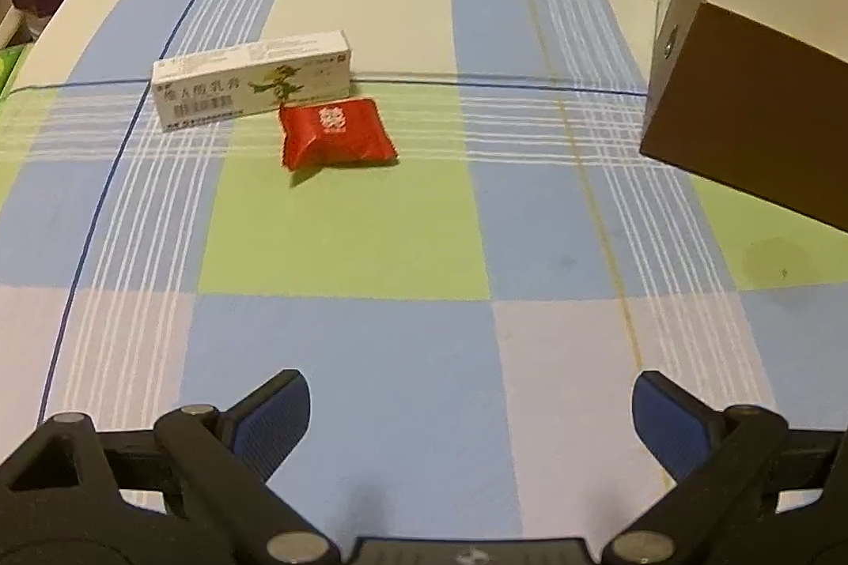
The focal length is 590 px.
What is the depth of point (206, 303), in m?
0.269
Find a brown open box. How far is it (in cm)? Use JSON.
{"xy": [843, 144], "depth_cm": 31.8}
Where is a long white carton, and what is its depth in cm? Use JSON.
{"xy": [251, 89], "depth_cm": 34.3}
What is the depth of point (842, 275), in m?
0.343
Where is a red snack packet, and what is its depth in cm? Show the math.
Pixel: (336, 133)
Edges: (334, 101), (340, 166)
Size in pixels = √((340 − 334)² + (166 − 101)²) = 65 px
Real size ≈ 3.8 cm
Distance from the camera = focal length × real size / size in pixels = 590 × 3.8 / 65 = 34.5 cm
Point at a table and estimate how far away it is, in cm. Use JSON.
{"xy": [410, 246], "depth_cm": 31.0}
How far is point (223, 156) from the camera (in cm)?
33.1
